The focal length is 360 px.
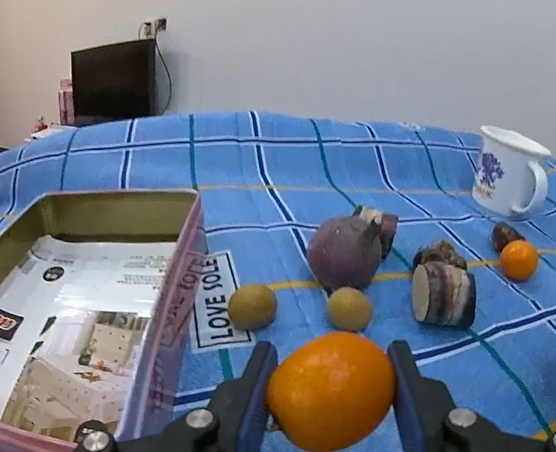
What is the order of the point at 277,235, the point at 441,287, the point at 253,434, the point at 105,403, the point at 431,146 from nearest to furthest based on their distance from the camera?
the point at 253,434 < the point at 105,403 < the point at 441,287 < the point at 277,235 < the point at 431,146

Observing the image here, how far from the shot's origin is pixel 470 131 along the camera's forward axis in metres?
1.159

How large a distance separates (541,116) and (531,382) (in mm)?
1268

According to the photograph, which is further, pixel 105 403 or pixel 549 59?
pixel 549 59

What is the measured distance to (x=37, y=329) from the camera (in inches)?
7.26

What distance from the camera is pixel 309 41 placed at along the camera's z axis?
131.1 cm

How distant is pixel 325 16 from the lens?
1237 mm

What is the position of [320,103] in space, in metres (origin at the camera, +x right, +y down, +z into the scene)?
(0.164, -0.508, 1.399)

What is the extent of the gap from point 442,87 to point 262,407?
4.422ft

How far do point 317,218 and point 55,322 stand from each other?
236 millimetres

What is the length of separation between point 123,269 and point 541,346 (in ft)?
0.997

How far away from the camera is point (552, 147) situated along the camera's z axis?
100.9cm

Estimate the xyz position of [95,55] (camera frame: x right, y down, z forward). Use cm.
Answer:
(-107.7, -98.8, 166.9)

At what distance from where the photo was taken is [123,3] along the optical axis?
1623 mm

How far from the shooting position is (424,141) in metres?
0.458

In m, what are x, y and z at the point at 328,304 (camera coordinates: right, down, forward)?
(0.030, 0.047, 0.205)

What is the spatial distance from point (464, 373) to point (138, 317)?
0.651 feet

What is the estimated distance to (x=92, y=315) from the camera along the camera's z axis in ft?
0.661

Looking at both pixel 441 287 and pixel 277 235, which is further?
pixel 277 235

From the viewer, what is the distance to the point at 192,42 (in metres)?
1.541

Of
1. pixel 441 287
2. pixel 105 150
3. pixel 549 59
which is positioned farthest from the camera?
pixel 549 59

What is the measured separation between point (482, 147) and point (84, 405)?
0.467 metres
